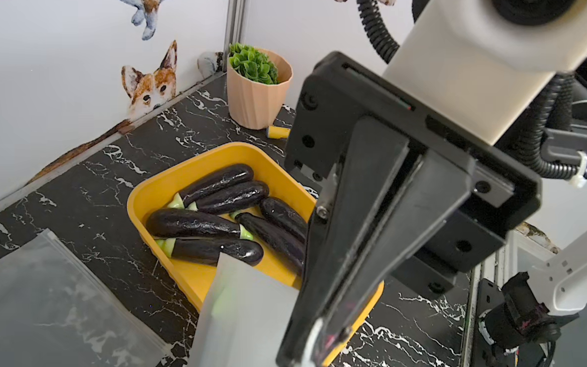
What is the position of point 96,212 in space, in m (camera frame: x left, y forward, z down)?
(0.301, 0.527, 0.042)

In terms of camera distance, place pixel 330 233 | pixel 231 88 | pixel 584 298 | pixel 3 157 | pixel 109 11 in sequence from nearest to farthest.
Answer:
pixel 330 233 → pixel 584 298 → pixel 3 157 → pixel 109 11 → pixel 231 88

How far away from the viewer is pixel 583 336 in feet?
1.988

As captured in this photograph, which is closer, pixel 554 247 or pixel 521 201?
pixel 521 201

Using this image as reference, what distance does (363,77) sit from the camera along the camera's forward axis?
0.432 feet

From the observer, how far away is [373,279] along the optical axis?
0.094 meters

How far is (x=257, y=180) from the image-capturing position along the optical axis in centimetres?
61.5

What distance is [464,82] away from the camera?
0.118m

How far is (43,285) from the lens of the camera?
441 millimetres

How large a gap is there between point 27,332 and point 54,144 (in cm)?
28.1

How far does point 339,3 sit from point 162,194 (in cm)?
49.9

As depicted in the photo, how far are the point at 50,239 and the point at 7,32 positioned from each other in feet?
0.821

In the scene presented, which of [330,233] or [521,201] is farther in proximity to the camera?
[521,201]

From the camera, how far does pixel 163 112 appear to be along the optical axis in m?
0.703

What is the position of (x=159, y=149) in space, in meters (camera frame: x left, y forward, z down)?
(0.249, 0.639, -0.058)

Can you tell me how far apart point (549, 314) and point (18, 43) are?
77.2cm

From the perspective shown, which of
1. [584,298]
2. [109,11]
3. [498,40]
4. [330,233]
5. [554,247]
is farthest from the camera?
[554,247]

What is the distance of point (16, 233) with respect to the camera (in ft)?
1.565

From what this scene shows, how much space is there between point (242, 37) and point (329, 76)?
0.788 metres

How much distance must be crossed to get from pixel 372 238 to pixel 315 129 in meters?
0.056

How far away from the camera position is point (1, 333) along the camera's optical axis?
398mm

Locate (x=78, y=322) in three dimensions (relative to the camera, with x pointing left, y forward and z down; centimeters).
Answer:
(26.7, 42.3, 16.3)
